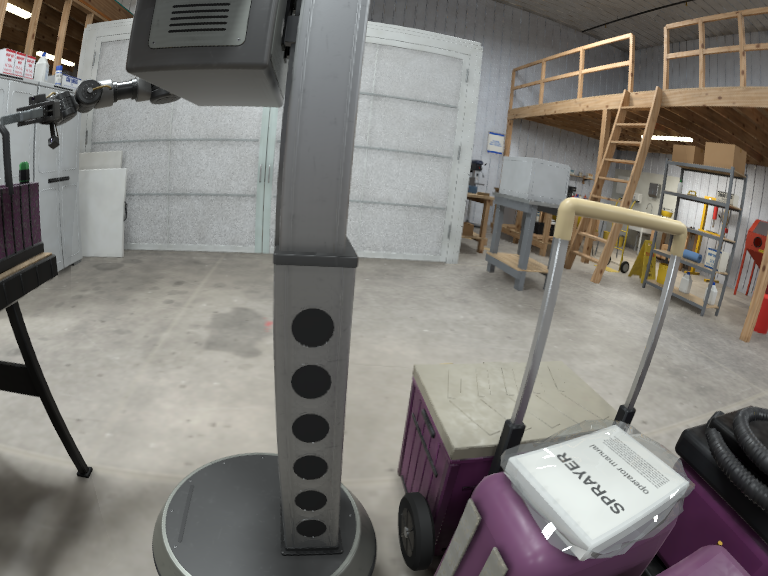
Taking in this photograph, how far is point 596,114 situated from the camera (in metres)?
5.97

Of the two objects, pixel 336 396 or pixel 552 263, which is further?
pixel 552 263

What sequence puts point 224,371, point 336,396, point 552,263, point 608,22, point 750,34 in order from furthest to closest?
point 608,22
point 750,34
point 224,371
point 552,263
point 336,396

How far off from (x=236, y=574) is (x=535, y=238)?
6.16 m

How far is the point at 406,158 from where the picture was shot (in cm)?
412.6

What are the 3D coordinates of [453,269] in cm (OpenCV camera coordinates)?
(76.7, -20.4, 434.9)

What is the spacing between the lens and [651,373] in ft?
7.29

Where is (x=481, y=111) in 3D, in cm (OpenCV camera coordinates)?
(213.5, -386.4, 796.9)

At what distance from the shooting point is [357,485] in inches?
49.45

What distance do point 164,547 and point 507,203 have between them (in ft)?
13.14

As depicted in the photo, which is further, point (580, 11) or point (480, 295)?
point (580, 11)

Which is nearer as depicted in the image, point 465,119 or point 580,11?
point 465,119

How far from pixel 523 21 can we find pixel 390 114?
6.41 meters

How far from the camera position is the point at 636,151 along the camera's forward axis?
8.21 metres

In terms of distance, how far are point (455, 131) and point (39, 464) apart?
445.0 cm

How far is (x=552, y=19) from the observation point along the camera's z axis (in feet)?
24.45

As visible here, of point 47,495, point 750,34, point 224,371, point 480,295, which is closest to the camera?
point 47,495

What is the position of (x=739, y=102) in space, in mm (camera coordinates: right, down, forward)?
(3870, -2019, 2766)

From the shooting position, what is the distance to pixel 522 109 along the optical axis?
7417mm

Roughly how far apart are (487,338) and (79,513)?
2.44 meters

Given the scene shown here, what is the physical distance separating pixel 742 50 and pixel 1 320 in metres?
7.23

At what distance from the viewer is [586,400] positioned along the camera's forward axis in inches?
41.40

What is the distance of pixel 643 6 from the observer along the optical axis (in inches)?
211.98
